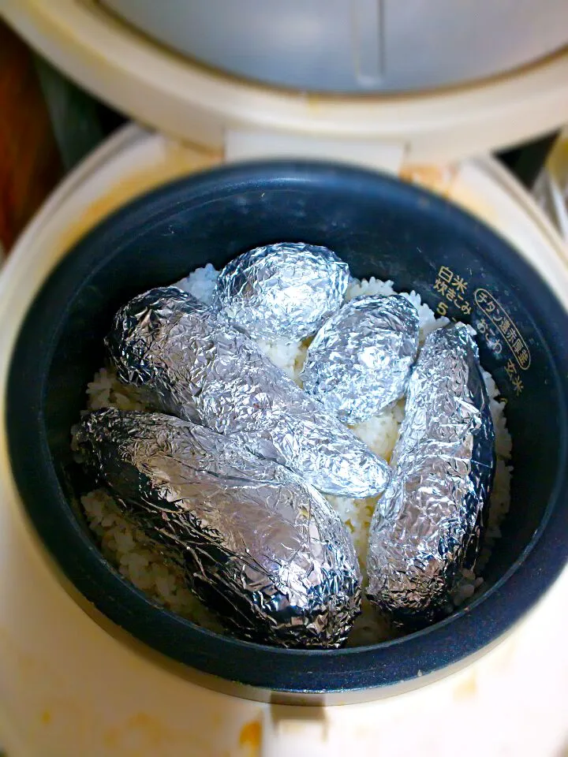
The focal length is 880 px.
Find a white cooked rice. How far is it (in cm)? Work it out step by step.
Position in the image: (349, 509)
Edges: (87, 512), (507, 437)
Apparent span = √((507 − 87)² + (512 − 437)²) = 427 px
Actual span ≈ 18.6 cm
Distance = focal length × actual span / apparent span = 880 × 18.6 / 427 = 38.3 cm
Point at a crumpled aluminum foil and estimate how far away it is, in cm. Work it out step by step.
Position in the image: (433, 484)
Edges: (407, 628), (461, 323)
Apparent span = √((461 − 407)² + (628 − 323)²) = 310 px
Actual span ≈ 12.8 cm
Distance = focal length × actual span / apparent span = 880 × 12.8 / 310 = 36.3 cm
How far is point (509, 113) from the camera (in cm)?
35.7
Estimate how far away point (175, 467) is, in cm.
35.4
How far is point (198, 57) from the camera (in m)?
0.36
